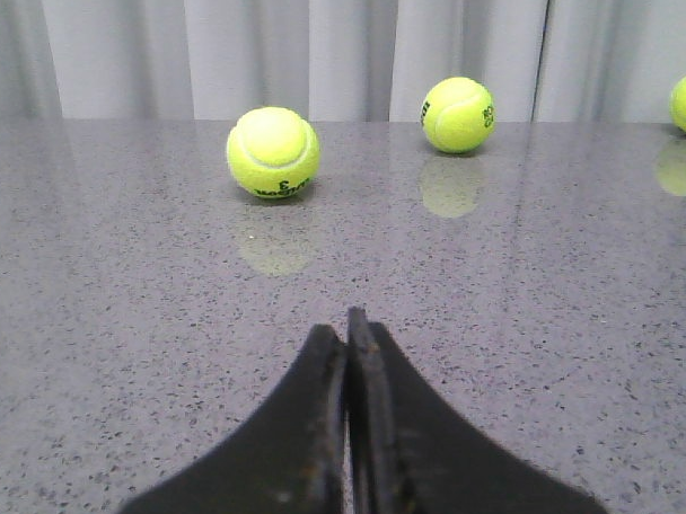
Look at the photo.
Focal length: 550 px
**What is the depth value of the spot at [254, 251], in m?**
0.340 m.

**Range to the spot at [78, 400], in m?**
0.224 m.

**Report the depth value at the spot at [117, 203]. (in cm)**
41.3 cm.

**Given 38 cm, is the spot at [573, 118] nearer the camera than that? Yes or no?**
No.

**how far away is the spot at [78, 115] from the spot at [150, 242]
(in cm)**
38.2 cm.

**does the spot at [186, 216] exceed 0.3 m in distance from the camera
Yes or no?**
Yes.

